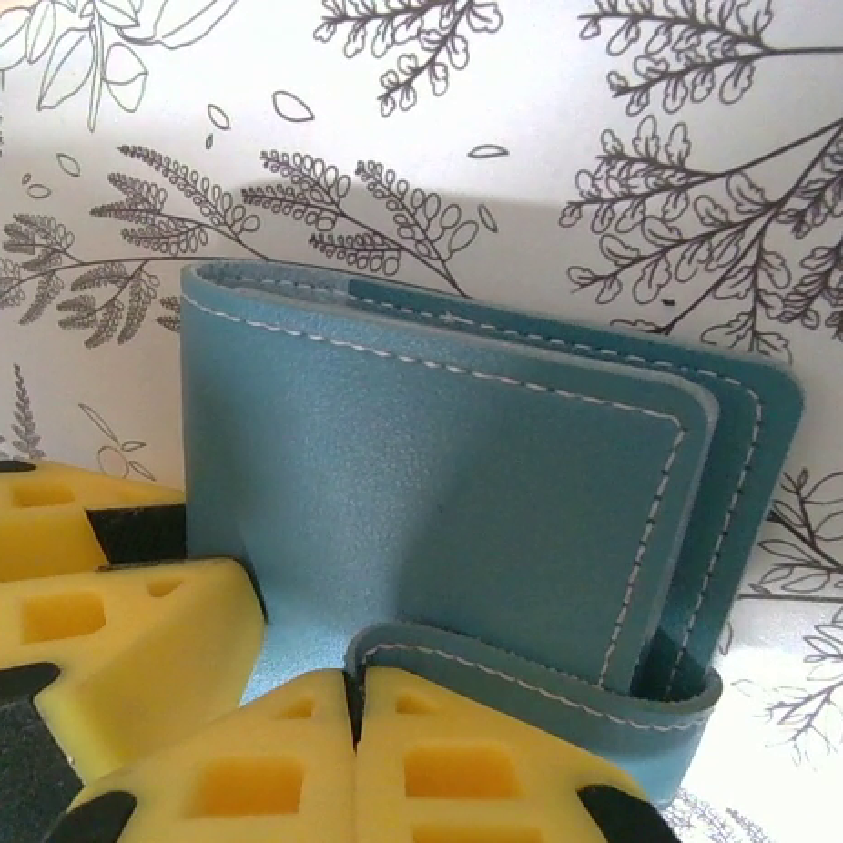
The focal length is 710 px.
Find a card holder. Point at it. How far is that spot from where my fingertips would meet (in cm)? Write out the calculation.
Where the fingertips would meet: pixel (354, 705), depth: about 9.3 cm
Card holder: pixel (528, 488), depth: about 8.1 cm
Ahead = object depth - fingertip depth = 8.1 - 9.3 = -1.2 cm
Right of the fingertips: about 2.0 cm
Down from the fingertips: about -2.9 cm
Straight-line distance = sqrt(ahead^2 + right^2 + down^2) = sqrt((-1.2)^2 + 2.0^2 + (-2.9)^2) = 3.7 cm
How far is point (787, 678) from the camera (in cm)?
9.3
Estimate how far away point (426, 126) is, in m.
0.09
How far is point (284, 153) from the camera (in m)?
0.10
